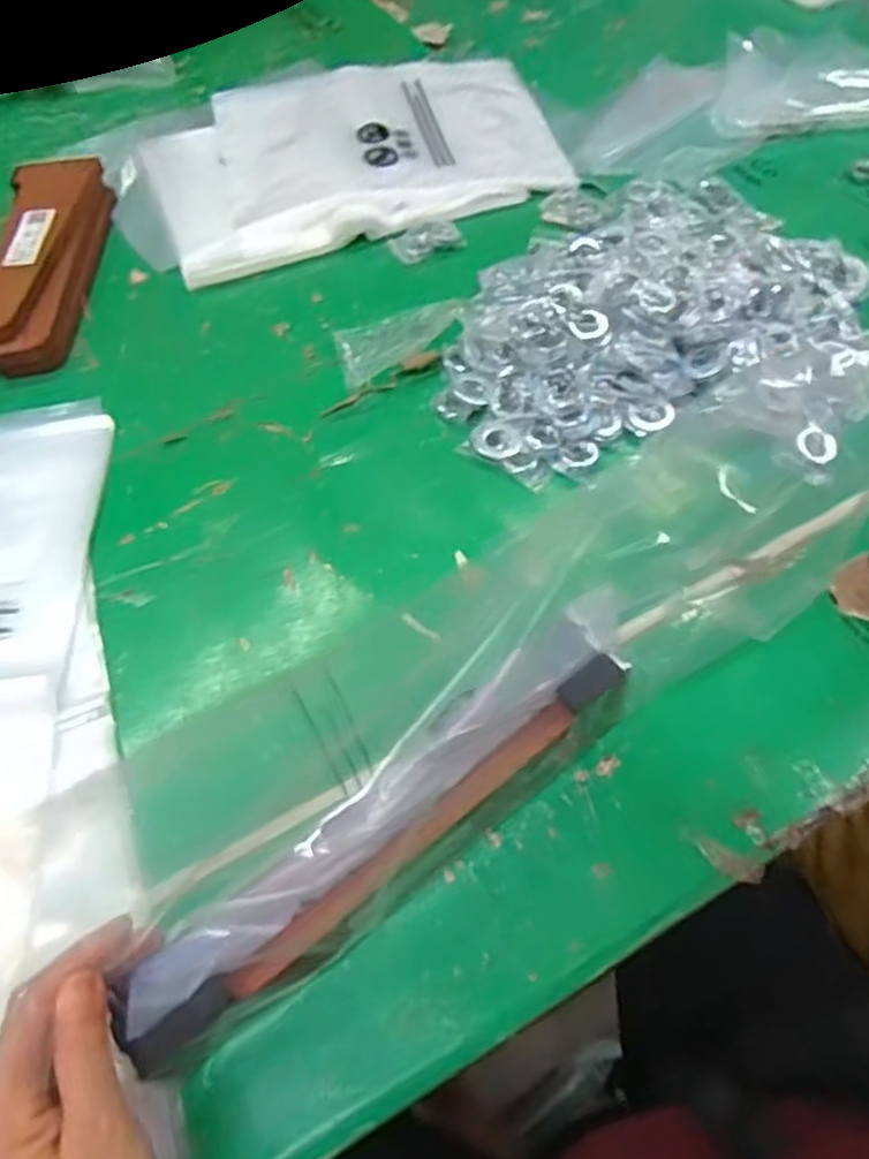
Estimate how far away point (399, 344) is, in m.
0.643
